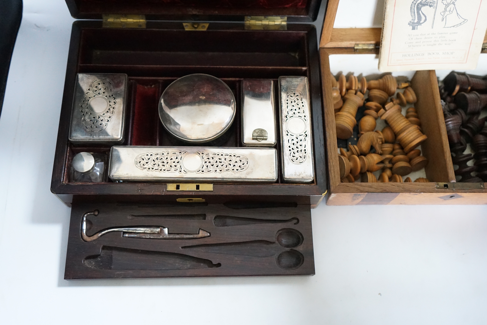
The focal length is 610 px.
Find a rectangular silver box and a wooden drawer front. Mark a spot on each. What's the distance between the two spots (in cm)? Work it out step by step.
Rectangular silver box: at (193, 163), depth ≈ 66.4 cm
Wooden drawer front: at (191, 257), depth ≈ 67.5 cm
Offset across the image ≈ 10.4 cm
Depth offset = 67.5 − 66.4 = 1.1 cm
Straight-line distance = √(offset across the image² + depth offset²) = √(10.4² + 1.1²) = 10.5 cm
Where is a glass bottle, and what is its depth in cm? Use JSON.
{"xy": [87, 167], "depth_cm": 66.3}
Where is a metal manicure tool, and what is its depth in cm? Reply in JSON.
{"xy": [138, 231], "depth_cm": 67.4}
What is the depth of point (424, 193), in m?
0.668
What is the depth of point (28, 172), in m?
0.717
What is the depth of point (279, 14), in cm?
73.5
